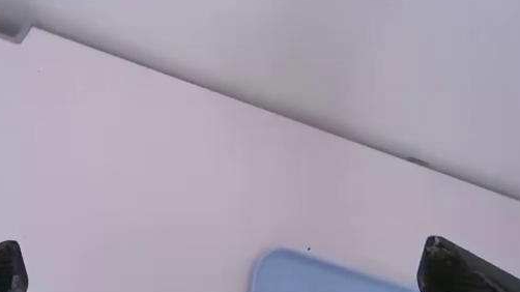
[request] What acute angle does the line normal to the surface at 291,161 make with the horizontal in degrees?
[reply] about 90 deg
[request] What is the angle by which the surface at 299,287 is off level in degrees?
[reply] about 0 deg
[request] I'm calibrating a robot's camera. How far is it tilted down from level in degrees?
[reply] about 53 deg
